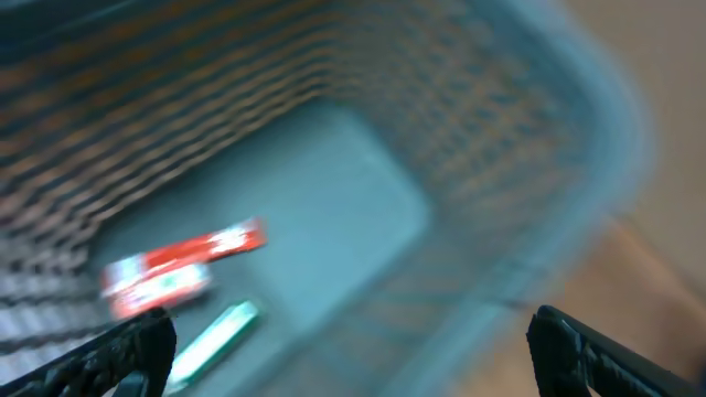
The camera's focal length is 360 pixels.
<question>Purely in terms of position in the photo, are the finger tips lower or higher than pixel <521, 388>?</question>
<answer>Higher.</answer>
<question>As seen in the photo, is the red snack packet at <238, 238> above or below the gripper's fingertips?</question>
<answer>Above.</answer>
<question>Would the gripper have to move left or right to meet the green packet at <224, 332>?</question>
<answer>Left.</answer>
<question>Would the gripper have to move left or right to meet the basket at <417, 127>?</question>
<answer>Right.</answer>
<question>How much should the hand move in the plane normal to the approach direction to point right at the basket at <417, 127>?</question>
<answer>Right 0.071m and down 0.032m.</answer>
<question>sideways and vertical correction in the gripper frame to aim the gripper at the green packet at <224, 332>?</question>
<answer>Left 0.136m and down 0.219m.</answer>
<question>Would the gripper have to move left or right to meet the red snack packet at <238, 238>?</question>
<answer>Left.</answer>
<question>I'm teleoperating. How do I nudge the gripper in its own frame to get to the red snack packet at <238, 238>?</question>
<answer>Left 0.131m, down 0.147m and forward 0.276m.</answer>
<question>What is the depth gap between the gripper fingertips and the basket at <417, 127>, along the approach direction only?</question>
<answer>0.326m.</answer>
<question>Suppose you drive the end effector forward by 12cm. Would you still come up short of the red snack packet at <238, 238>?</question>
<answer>Yes.</answer>
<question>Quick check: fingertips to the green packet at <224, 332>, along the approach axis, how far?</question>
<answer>0.205m.</answer>
